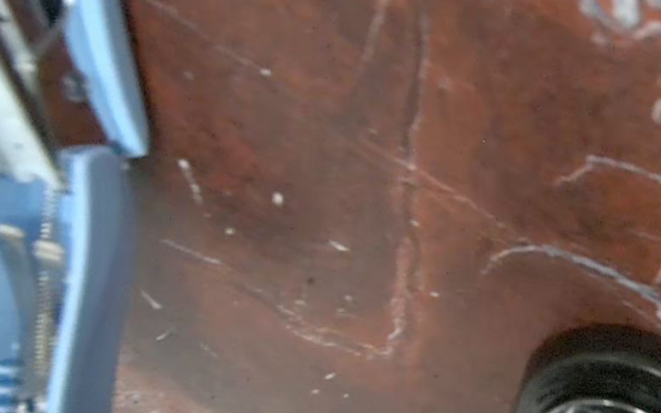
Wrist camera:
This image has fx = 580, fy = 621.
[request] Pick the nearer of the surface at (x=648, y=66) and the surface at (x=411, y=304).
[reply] surface at (x=648, y=66)
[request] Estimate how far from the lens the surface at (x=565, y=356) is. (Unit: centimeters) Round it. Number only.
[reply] 9
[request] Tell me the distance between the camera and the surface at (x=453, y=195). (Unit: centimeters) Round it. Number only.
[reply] 9
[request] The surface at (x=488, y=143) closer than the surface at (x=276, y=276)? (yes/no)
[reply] Yes
